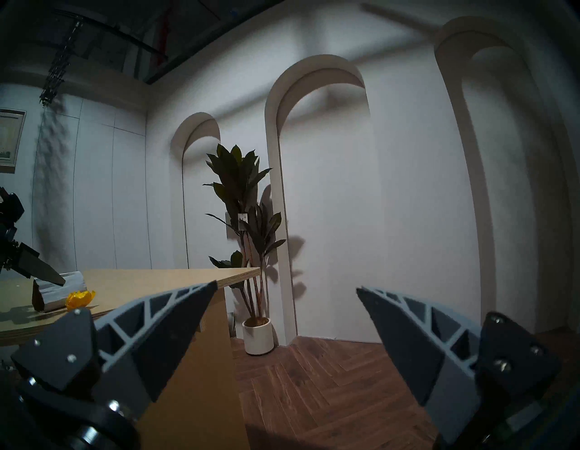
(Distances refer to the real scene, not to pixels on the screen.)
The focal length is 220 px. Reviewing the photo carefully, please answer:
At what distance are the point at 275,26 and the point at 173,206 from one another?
2041 millimetres

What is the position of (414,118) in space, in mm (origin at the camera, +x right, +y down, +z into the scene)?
(780, -651, 1243)

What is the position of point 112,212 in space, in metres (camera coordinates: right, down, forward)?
(-1.826, -0.136, 2.107)

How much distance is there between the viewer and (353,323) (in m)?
1.590

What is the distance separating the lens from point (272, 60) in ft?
5.659

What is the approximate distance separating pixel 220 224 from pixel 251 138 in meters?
0.903

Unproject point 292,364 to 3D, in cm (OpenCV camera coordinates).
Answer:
(3.8, 89.9, 135.8)

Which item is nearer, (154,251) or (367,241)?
(367,241)

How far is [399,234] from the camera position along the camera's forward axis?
129.0 centimetres

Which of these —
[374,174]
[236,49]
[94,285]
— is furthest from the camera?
[236,49]

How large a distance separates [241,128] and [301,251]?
1171 millimetres

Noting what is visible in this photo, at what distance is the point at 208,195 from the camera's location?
230.1 cm

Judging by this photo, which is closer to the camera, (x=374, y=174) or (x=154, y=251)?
(x=374, y=174)

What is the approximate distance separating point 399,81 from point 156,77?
2.913 meters

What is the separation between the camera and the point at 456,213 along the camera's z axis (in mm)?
1138

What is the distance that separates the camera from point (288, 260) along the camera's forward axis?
5.972 feet

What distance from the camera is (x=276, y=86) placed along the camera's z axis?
174.7 cm

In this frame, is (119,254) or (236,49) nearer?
(236,49)

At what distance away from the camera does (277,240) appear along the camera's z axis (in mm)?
1714

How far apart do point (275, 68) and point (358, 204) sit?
1.309 meters

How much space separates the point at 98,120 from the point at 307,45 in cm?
223.9

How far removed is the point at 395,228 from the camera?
4.263ft

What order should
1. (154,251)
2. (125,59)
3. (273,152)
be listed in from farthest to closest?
(125,59) → (154,251) → (273,152)
